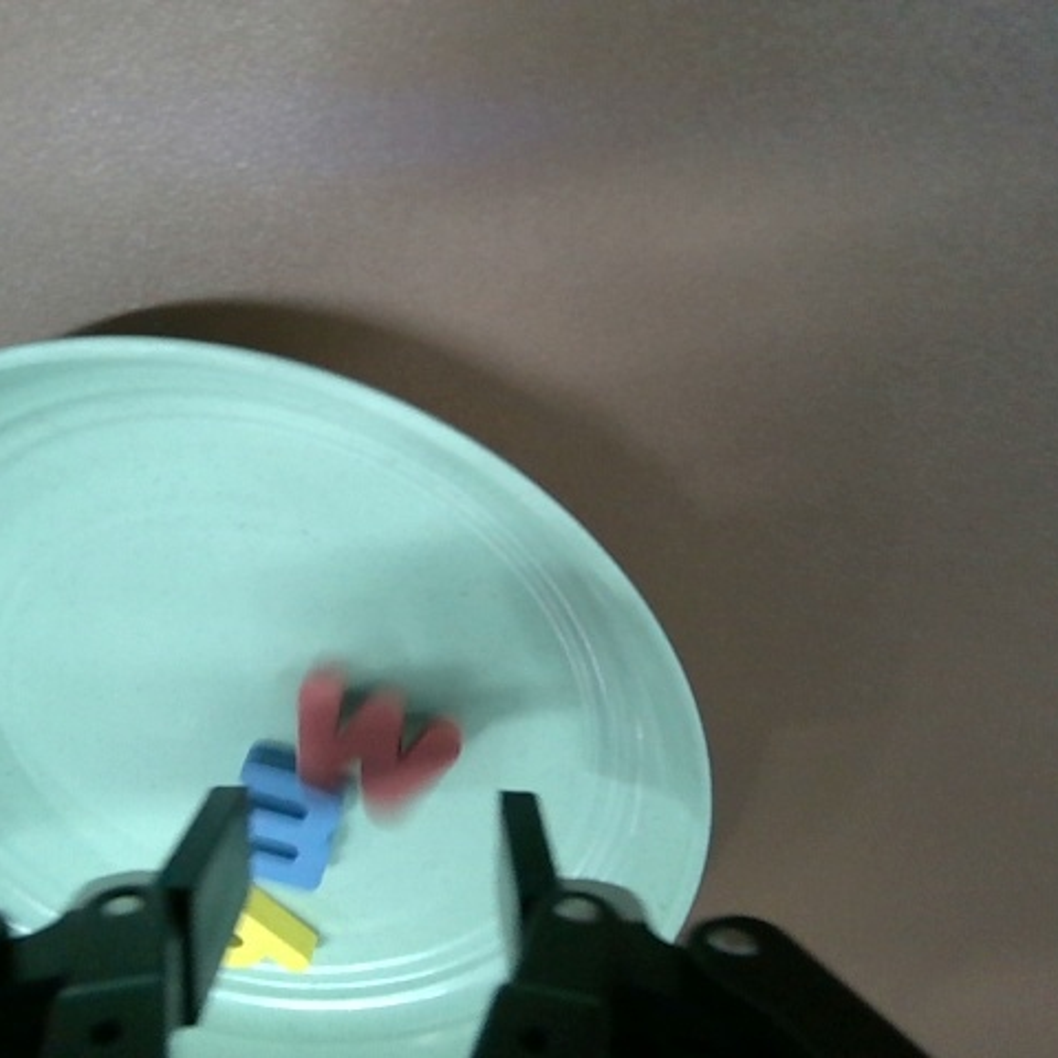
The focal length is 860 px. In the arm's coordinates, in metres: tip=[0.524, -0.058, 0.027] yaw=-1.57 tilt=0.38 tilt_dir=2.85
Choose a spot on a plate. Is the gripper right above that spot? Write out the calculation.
Plate: at (54, 578)
Where the gripper would land: (386, 795)
Gap right in the picture ~ -0.071 m
Gap up in the picture ~ 0.043 m
Picture right, in the arm's axes = (cos(yaw), sin(yaw)) = (cos(-1.57), sin(-1.57)) = (0.001, -1.000)
Picture up, in the arm's axes = (-sin(yaw), cos(yaw)) = (1.000, 0.001)
Move = gap right * picture right + gap up * picture up = -0.071 * (0.001, -1.000) + 0.043 * (1.000, 0.001) = (0.043, 0.071) m
Target = tip + move = (0.524, -0.058) + (0.043, 0.071) = (0.567, 0.013) m
Length of the move = sqrt(0.043**2 + 0.071**2) = 0.083 m
Lined up (within 0.02 m)? 0.083 >= 0.02, so no
